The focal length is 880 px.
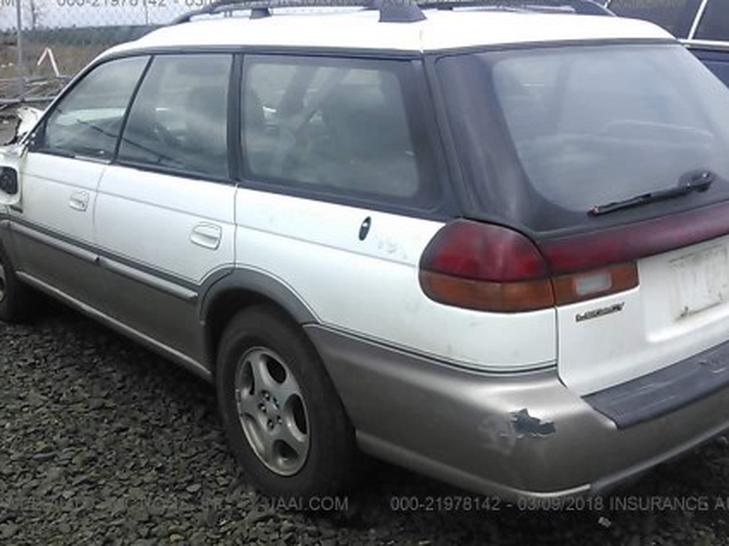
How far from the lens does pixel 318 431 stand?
9.28 ft

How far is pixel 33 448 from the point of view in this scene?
363 centimetres

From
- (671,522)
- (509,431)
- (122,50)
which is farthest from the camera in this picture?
(122,50)

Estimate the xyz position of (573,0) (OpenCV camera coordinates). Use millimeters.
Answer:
(828, -1078, 3505)

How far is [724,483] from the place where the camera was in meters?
3.23

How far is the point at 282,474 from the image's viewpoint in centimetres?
308

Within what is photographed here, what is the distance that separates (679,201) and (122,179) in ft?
7.33

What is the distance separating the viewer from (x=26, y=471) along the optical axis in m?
3.46

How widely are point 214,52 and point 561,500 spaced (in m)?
2.12

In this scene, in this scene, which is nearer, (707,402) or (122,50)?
(707,402)

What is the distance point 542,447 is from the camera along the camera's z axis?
228cm

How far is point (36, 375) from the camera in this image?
436 centimetres

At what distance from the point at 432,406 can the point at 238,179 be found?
1184mm

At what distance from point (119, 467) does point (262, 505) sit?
672 millimetres

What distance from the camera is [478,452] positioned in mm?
2366

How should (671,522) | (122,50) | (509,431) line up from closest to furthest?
(509,431), (671,522), (122,50)

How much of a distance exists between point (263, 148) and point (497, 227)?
1080 mm

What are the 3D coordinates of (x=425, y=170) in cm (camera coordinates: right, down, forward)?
(17, -29, 252)

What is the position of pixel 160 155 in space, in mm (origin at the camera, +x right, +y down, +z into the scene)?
(-820, -473, 3573)

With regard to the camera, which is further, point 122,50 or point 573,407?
point 122,50

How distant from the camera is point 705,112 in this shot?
3.03 m

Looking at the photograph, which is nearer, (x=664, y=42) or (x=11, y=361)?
(x=664, y=42)

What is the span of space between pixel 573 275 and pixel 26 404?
277 cm
